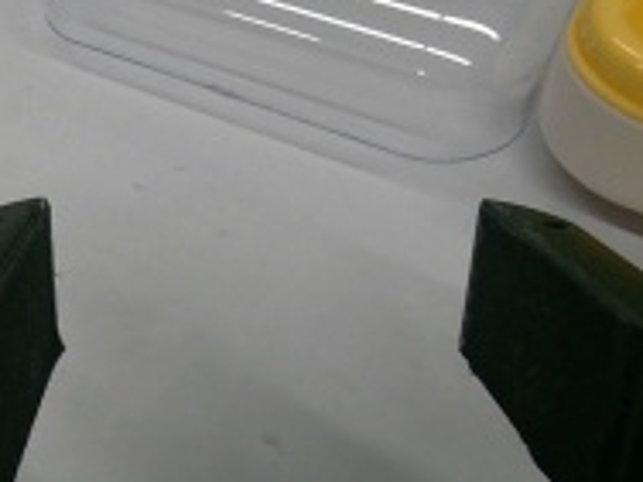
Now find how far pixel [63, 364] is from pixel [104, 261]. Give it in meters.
~0.023 m
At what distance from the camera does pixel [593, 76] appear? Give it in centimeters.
~13.8 cm
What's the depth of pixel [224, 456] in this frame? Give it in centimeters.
~12.3 cm
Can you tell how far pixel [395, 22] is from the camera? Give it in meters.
~0.194 m
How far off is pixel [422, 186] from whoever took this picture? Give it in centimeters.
~16.1 cm
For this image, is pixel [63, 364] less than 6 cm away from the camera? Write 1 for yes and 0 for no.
0
